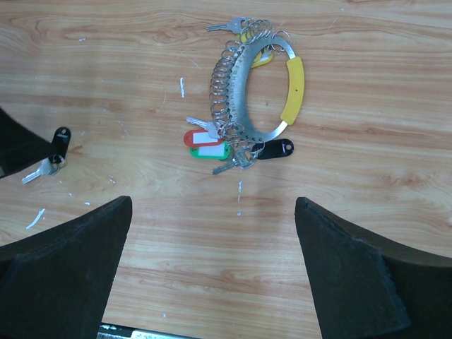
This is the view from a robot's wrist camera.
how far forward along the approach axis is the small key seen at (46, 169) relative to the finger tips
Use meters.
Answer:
0.144 m
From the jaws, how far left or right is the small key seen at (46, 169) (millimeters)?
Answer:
left by 222 mm
